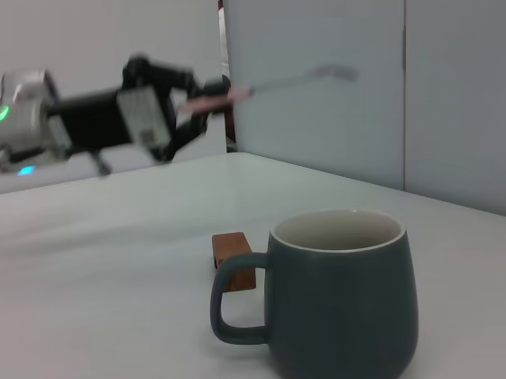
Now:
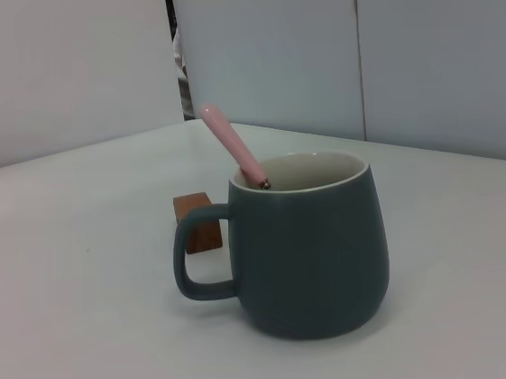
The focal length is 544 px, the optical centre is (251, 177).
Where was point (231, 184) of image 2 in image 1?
[271, 236]
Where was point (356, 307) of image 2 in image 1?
[383, 368]
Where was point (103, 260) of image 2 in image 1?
[141, 289]
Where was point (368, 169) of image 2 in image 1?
[404, 234]
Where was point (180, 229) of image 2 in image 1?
[219, 274]
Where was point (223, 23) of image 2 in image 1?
[272, 62]
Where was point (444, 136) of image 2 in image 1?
[483, 195]
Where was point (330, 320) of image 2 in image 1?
out of view
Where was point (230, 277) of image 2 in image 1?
[262, 323]
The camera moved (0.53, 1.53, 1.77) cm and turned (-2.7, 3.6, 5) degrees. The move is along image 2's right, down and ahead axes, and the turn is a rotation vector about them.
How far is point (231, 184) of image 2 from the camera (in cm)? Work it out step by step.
Same point in image 1: (271, 236)
Lens distortion: small
With the camera's turn undone = (271, 236) rotated by (2.7, -3.6, -5) degrees = (241, 210)
Parallax in y = 210 − 184 = 26 px
Pixels from centre = 210 − 177 = 33 px
Depth = (focal length × move down − pixels from centre × move ahead) / parallax = (544 × 1.53 − 33 × 1.77) / 26 = (832.32 − 58.41) / 26 = 773.91 / 26 = 29.8 cm
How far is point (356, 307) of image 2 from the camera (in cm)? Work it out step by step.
Same point in image 1: (383, 368)
Lens distortion: small
With the camera's turn undone = (383, 368) rotated by (2.7, -3.6, -5) degrees = (360, 327)
Parallax in y = 327 − 307 = 20 px
Pixels from centre = 327 − 177 = 150 px
Depth = (focal length × move down − pixels from centre × move ahead) / parallax = (544 × 1.53 − 150 × 1.77) / 20 = (832.32 − 265.5) / 20 = 566.82 / 20 = 28.3 cm
